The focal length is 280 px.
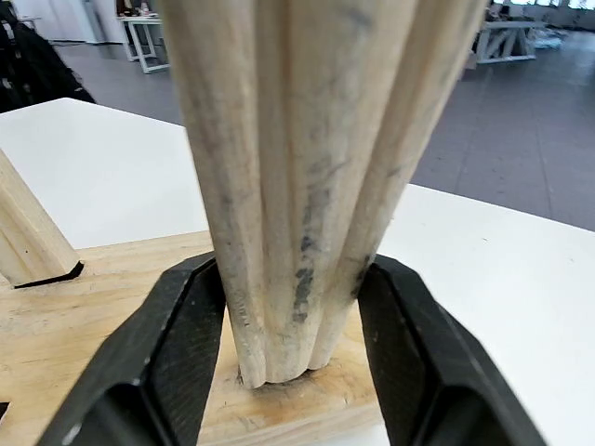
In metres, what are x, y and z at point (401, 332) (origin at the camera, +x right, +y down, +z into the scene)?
(0.023, 0.020, 0.061)

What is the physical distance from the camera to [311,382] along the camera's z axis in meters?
0.12

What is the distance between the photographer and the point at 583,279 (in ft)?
0.69

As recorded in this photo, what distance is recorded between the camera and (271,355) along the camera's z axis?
0.10 m

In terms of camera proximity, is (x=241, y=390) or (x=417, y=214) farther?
(x=417, y=214)

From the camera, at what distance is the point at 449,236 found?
9.82 inches

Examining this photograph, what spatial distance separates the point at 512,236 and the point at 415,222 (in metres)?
0.08

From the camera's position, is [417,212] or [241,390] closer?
[241,390]

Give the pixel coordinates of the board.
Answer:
[112, 289]

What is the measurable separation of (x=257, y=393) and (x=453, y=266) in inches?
7.15

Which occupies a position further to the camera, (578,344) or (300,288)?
(578,344)

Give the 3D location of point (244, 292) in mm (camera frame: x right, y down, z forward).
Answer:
(-13, 14, 75)

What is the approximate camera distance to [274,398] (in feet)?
0.38

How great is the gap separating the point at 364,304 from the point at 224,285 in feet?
0.13

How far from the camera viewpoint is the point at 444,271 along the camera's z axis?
21.9 cm

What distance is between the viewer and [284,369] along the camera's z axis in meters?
0.10

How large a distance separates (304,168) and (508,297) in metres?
0.21

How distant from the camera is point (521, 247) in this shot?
0.24 meters
